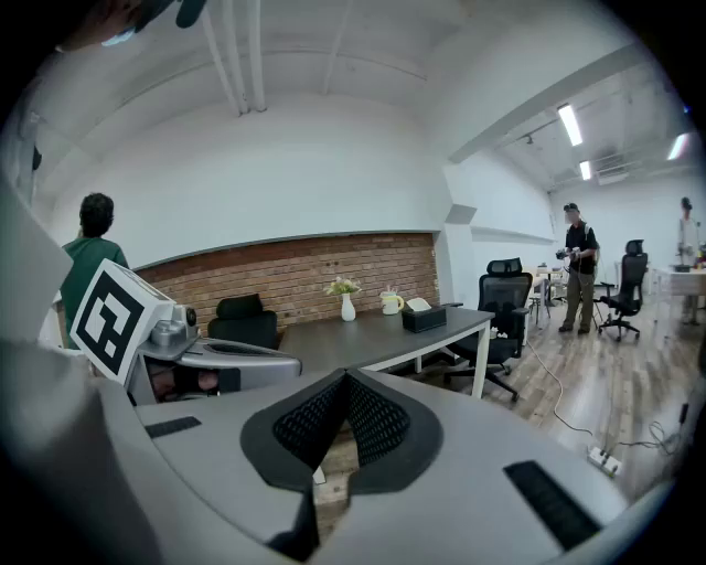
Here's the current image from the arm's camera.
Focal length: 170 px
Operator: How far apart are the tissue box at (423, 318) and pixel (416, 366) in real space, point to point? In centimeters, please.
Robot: approximately 110 centimeters
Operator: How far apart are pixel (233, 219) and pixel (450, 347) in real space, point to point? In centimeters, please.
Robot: approximately 192 centimeters
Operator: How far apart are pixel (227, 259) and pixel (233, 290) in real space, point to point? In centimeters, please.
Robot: approximately 25 centimeters
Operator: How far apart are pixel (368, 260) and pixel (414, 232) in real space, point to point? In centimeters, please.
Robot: approximately 55 centimeters
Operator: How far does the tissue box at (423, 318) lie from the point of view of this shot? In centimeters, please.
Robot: approximately 77 centimeters
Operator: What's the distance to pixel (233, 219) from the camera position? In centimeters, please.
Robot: approximately 102 centimeters
